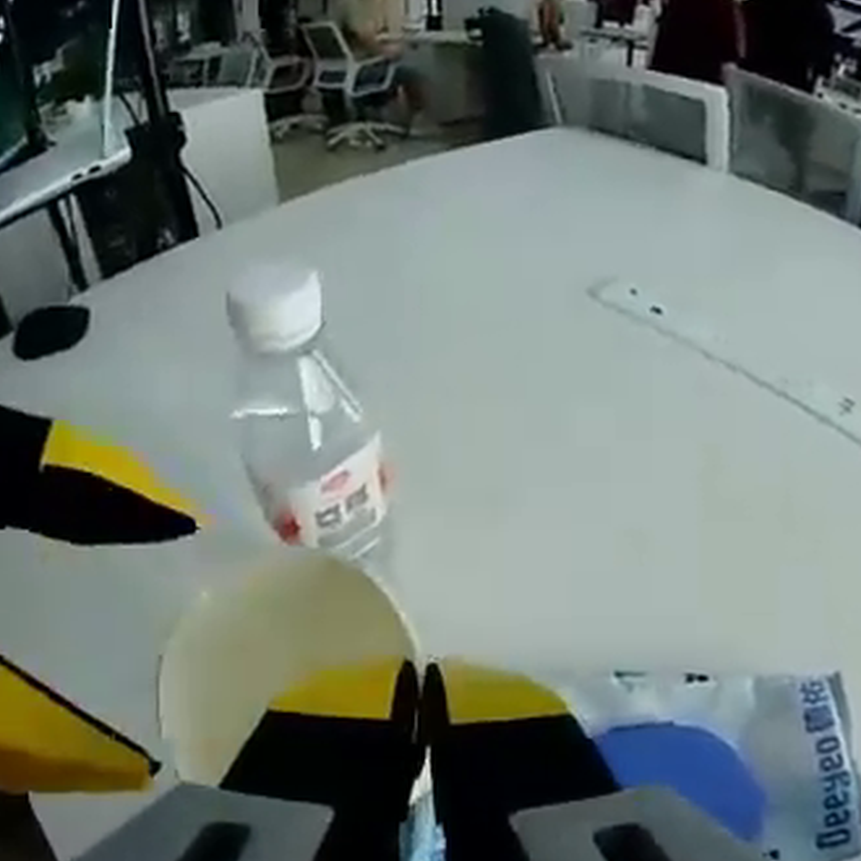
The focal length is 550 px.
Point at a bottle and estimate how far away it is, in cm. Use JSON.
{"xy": [319, 476], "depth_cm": 21.3}
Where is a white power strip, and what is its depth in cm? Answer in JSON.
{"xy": [841, 410], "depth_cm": 38.0}
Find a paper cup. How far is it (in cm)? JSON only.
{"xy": [296, 614], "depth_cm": 13.5}
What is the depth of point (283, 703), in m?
0.088
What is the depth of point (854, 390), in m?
0.400
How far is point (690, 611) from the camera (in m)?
0.272
